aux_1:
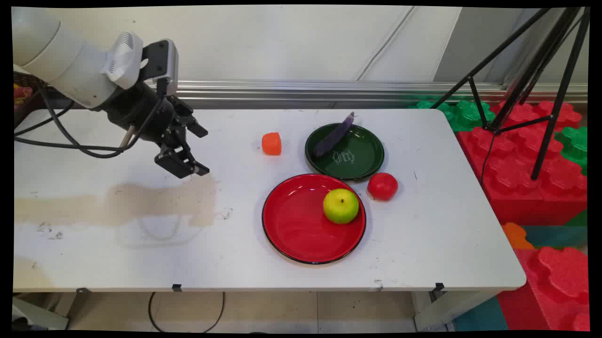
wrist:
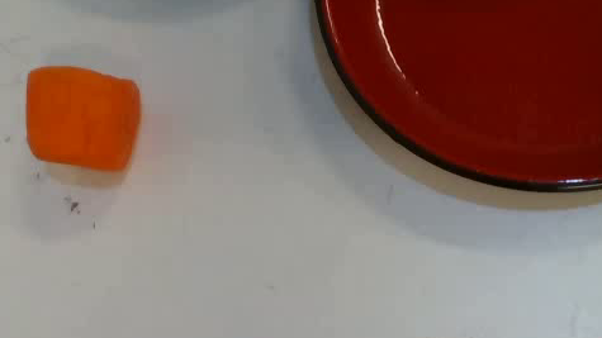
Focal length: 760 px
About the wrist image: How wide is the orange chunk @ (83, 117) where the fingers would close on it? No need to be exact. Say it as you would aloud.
Six centimetres
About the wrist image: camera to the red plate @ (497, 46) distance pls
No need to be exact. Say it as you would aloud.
Forty-one centimetres
